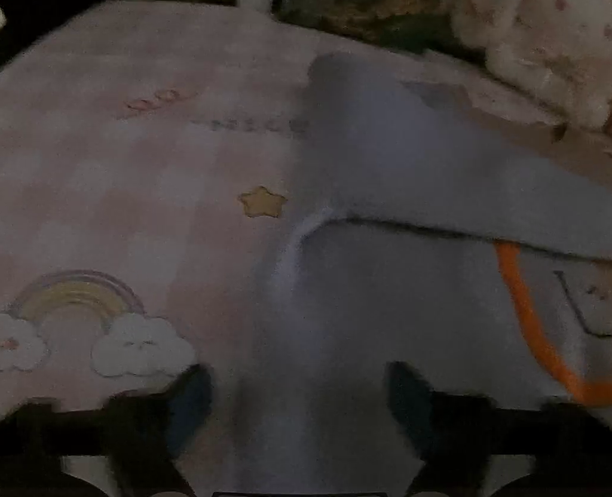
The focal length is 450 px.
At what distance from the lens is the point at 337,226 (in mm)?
228

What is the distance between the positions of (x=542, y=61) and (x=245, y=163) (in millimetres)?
367

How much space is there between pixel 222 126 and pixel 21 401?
0.686 ft

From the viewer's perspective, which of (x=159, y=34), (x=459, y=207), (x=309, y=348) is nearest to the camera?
(x=309, y=348)

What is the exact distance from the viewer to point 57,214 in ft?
0.682

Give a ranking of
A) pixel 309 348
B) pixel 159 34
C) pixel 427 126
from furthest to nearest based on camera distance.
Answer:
pixel 159 34
pixel 427 126
pixel 309 348

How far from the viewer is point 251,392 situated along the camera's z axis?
161 mm

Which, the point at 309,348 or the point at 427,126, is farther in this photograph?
the point at 427,126

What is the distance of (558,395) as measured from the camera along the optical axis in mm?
175

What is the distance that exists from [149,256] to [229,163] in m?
0.085

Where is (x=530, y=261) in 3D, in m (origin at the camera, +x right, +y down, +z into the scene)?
(0.131, 0.007, 0.238)

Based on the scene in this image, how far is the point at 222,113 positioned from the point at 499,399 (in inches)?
9.75

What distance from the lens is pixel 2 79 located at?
0.297m

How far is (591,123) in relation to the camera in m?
0.424

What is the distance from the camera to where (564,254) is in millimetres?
249

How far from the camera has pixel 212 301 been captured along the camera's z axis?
0.191 m

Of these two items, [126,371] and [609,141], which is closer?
[126,371]

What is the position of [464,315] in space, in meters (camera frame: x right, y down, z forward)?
(0.075, 0.031, 0.200)

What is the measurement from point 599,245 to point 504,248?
0.090 meters

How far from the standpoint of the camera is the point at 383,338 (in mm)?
183

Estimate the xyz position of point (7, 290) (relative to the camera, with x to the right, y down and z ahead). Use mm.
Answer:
(-138, 18, 172)

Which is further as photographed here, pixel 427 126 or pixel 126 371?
pixel 427 126

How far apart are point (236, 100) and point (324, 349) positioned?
0.211 metres
